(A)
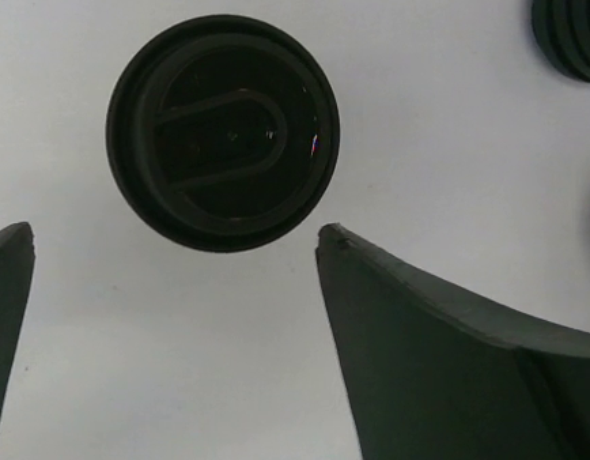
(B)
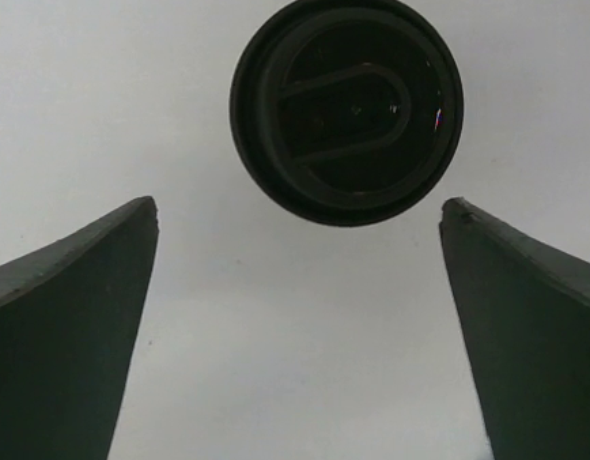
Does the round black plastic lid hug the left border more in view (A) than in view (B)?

Yes

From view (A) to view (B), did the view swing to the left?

Yes

